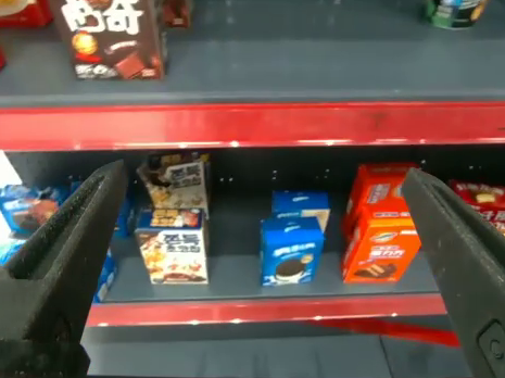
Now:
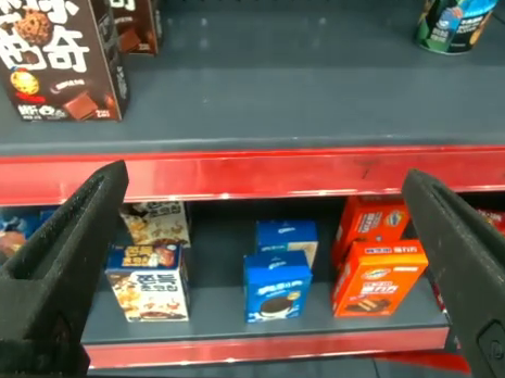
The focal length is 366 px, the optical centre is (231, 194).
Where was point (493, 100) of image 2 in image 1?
[491, 66]
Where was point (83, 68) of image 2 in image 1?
[135, 31]
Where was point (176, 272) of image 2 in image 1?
[200, 232]
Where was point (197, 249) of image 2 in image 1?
[215, 221]
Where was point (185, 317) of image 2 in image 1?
[205, 280]
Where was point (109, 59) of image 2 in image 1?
[157, 23]
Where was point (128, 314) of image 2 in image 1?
[153, 275]
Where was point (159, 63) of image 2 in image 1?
[192, 36]
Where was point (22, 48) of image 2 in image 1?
[85, 12]
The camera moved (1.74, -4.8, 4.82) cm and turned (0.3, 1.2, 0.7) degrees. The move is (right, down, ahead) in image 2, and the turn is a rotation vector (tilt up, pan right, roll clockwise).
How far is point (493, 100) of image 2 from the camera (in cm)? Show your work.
In image 1: (491, 66)
Lens distortion: small
Corrected for the turn = (491, 66) rotated by (-0.3, -1.2, -0.7) degrees = (478, 67)
Shift in y = 67 − 100 = -33 px
Pixels from centre = 67 − 194 = -127 px
Depth = (focal length × move down − pixels from centre × move ahead) ÷ shift = (366 × (-4.8) − (-127) × 4.82) ÷ (-33) = (-1756.8 − (-612.14)) ÷ (-33) = -1144.66 ÷ (-33) = 34.7 cm
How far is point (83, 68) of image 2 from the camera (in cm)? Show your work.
In image 1: (135, 31)
Lens distortion: small
Corrected for the turn = (135, 31) rotated by (-0.3, -1.2, -0.7) degrees = (125, 34)
Shift in x = 125 − 83 = 42 px
Pixels from centre = 125 − 231 = -106 px
Depth = (focal length × move right − pixels from centre × move ahead) ÷ shift = (366 × 1.74 − (-106) × 4.82) ÷ 42 = (636.84 − (-510.92)) ÷ 42 = 1147.76 ÷ 42 = 27.3 cm
